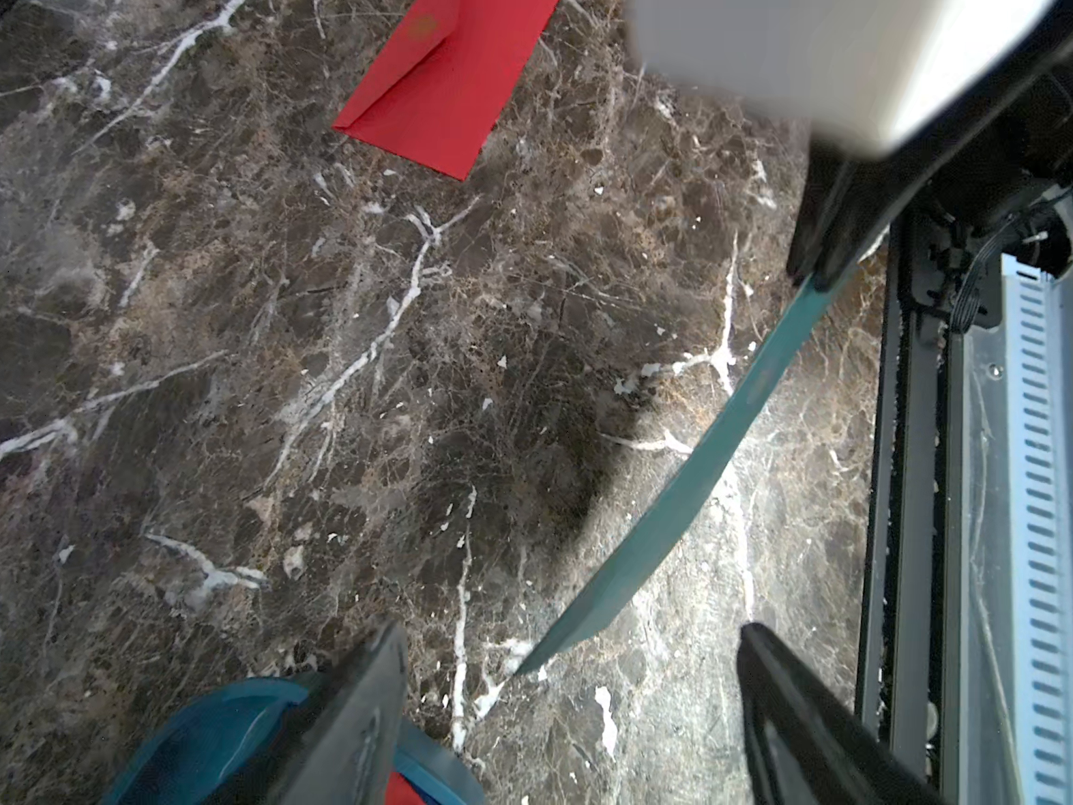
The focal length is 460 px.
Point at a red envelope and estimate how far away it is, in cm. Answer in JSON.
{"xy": [432, 93], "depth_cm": 36.6}
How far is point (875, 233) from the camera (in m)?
0.114
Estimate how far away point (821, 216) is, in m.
0.117
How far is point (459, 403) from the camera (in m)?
0.297
